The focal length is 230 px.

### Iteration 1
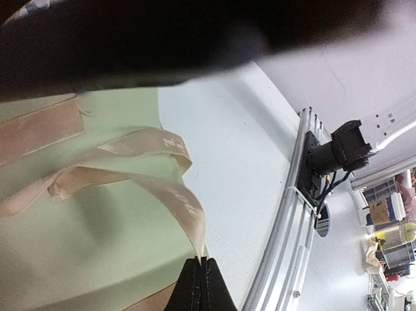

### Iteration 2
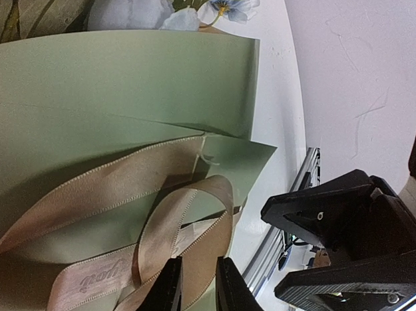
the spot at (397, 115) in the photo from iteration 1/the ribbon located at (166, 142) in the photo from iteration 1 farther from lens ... the spot at (397, 115) in the photo from iteration 1
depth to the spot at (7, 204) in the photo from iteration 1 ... 4.0 inches
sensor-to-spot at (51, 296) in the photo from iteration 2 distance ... 2.5 inches
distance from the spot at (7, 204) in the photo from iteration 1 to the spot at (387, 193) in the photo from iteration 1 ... 40.4 inches
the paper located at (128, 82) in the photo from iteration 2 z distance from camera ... 2.7 inches
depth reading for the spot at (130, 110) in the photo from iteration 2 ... 2.9 inches
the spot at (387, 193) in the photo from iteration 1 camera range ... 27.3 inches
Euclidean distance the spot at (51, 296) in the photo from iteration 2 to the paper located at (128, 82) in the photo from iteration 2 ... 3.6 inches
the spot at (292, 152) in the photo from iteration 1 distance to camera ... 18.1 inches
